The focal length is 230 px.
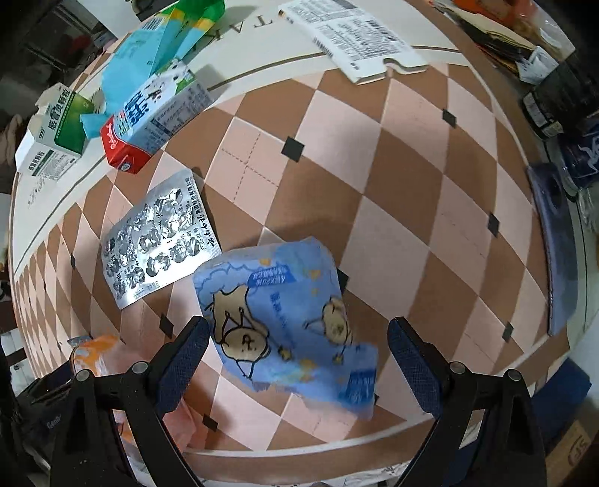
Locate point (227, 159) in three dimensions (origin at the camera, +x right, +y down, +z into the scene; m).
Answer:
(-0.077, -0.103, 0.227)

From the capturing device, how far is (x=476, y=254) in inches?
8.13

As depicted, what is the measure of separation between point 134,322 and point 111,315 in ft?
0.18

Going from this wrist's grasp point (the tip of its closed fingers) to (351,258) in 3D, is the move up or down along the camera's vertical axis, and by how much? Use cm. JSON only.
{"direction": "up", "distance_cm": 3.3}

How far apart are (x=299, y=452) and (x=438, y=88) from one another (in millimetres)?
511

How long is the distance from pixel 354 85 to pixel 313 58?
0.228 feet

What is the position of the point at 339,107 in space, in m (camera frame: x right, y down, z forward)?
(0.046, -0.164, 0.217)

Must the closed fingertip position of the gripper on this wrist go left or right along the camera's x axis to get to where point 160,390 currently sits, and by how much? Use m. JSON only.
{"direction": "left", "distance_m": 0.053}

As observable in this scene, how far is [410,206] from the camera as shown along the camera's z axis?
213 millimetres

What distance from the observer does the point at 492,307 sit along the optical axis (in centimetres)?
20.4

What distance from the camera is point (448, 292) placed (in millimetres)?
211

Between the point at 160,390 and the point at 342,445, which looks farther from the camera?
the point at 342,445

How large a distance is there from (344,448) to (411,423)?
3.70 inches

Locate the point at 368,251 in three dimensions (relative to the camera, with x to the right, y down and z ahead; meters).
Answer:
(0.068, -0.003, 0.217)

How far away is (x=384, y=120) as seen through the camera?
8.38 inches

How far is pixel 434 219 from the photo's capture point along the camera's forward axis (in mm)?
211

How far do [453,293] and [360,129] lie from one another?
0.20 metres

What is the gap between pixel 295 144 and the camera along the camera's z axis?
221mm

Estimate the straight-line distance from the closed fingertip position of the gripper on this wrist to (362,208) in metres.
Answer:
0.14

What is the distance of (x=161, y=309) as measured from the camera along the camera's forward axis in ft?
0.78

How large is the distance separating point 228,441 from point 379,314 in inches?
10.38

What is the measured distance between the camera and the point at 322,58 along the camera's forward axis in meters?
0.21

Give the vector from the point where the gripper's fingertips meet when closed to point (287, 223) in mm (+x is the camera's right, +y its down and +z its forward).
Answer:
(-12, -66, 94)

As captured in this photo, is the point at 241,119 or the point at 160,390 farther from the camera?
the point at 241,119
